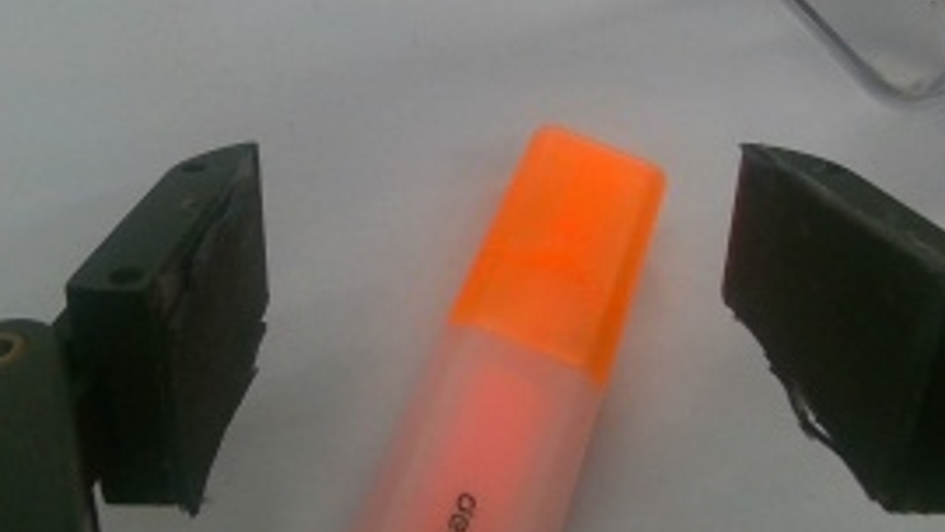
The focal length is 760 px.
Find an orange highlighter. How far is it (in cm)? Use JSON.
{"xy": [463, 512], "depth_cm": 9.3}
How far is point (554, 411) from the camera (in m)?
0.101
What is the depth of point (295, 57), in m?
0.152
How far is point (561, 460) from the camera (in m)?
0.099
